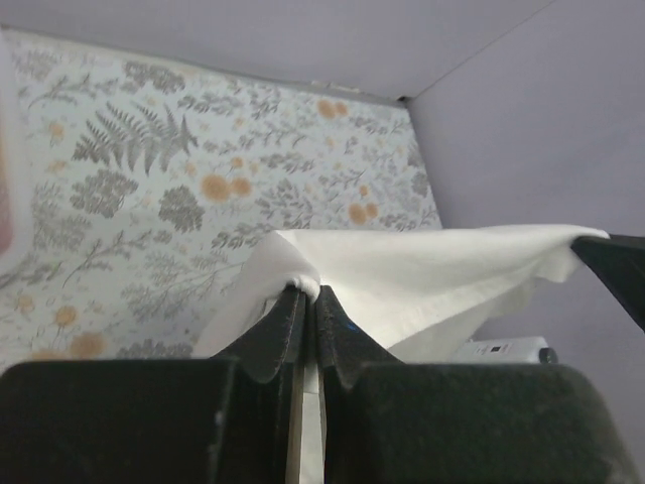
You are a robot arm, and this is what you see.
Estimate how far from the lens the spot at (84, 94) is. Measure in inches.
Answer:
Its depth is about 18.4 in.
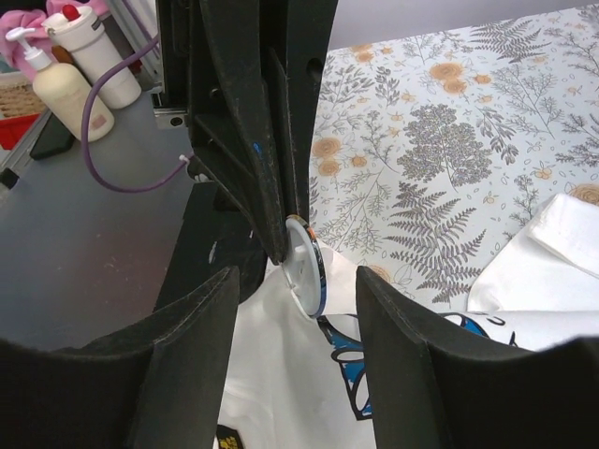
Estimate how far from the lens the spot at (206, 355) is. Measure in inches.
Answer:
Its depth is about 3.9 in.
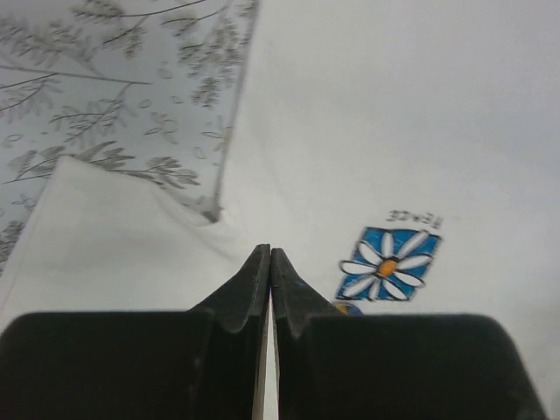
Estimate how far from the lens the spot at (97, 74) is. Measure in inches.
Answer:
Its depth is about 7.3 in.
